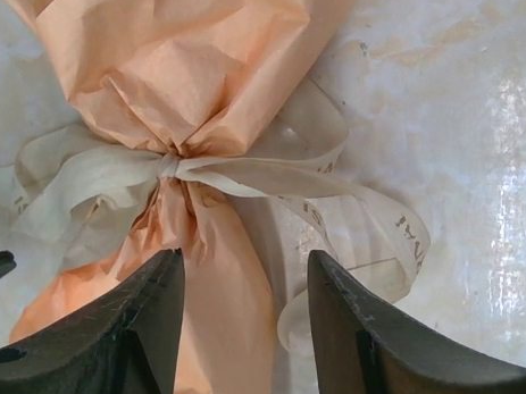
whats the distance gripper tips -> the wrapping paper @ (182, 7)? approx. 10.5 centimeters
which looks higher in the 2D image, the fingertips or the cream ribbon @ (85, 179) the cream ribbon @ (85, 179)
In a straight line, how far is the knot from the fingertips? approx. 9.0 centimeters
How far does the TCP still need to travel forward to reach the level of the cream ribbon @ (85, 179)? approx. 7.0 centimeters
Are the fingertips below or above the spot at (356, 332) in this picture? above
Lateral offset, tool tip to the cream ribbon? 7.4 centimeters left
